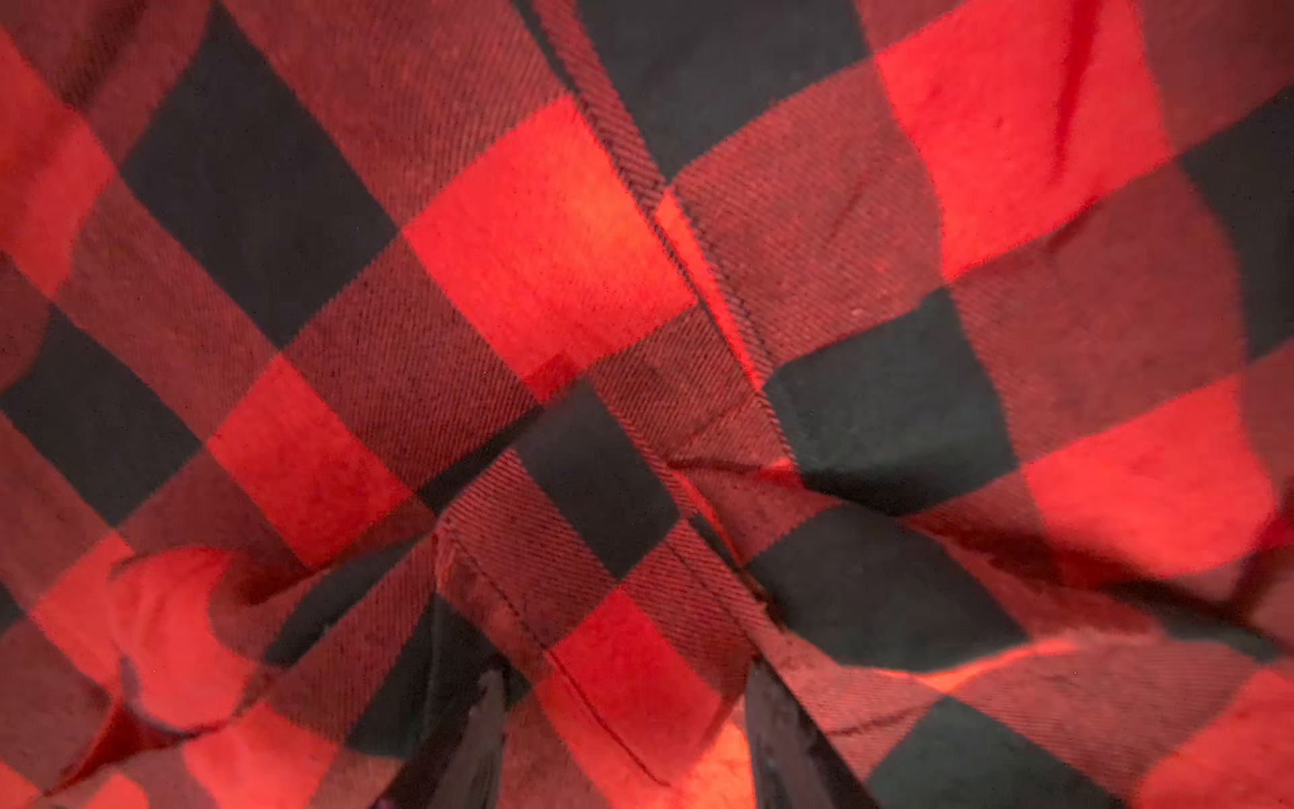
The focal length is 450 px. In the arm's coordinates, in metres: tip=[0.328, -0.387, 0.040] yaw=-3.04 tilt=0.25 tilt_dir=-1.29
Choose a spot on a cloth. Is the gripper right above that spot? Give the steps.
Cloth: pixel (617, 346)
Where the gripper would land: (626, 685)
Offset right in the image ≈ -0.002 m
Offset up in the image ≈ 0.065 m
Image right, in the arm's axes = (cos(yaw), sin(yaw)) = (cos(-3.04), sin(-3.04)) = (-0.995, -0.101)
Image up, in the arm's axes = (-sin(yaw), cos(yaw)) = (0.101, -0.995)
Move = offset right · image right + offset up · image up = -0.002 · (-0.995, -0.101) + 0.065 · (0.101, -0.995) = (0.009, -0.064) m
Target = tip + move = (0.328, -0.387) + (0.009, -0.064) = (0.337, -0.451) m
Distance to move = √(0.009² + (-0.064)²) = 0.065 m
Lined up (within 0.02 m)? 0.065 ≥ 0.02, so no
